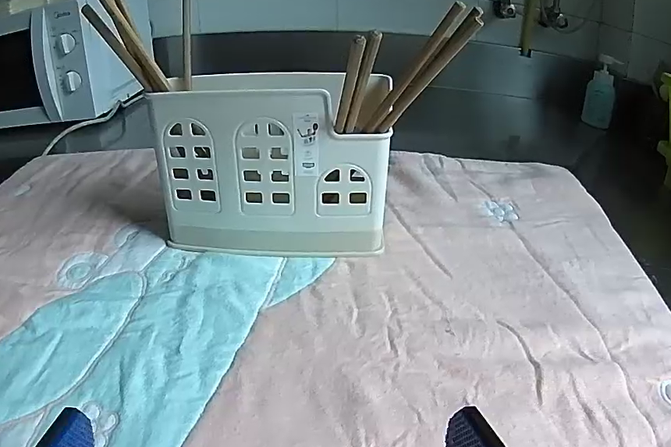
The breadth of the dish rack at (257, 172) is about 188 millimeters.
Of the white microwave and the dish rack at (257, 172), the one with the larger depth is the white microwave.
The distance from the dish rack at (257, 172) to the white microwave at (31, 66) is 699 millimeters.
